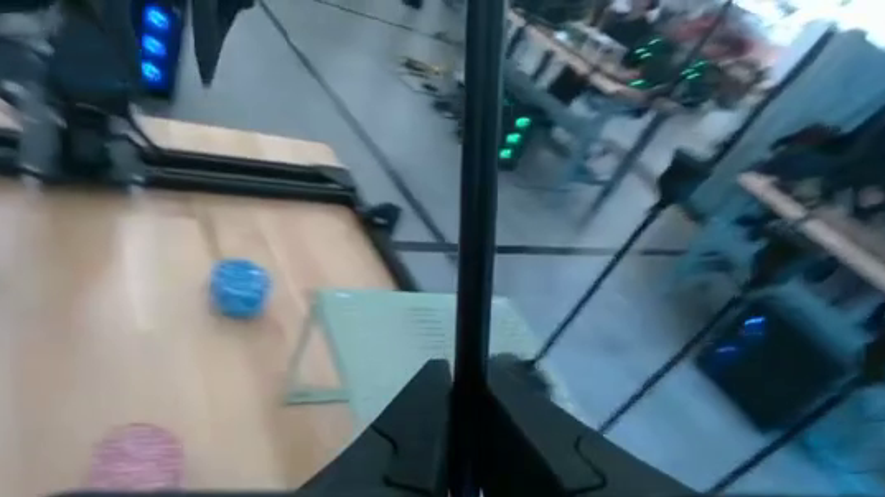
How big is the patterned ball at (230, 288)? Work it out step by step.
Physical size: about 6.0 cm
Edges: (210, 288), (269, 288)
Apparent size = 269 - 210 = 59 px
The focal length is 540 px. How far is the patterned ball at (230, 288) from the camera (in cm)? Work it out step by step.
Distance = focal length * physical size / apparent size = 540 * 6.0 / 59 = 54.9 cm
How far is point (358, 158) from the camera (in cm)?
294.2
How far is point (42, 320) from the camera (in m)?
0.48
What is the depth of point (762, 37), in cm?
370.6
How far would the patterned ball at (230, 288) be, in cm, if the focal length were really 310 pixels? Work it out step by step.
Distance = focal length * physical size / apparent size = 310 * 6.0 / 59 = 31.5 cm
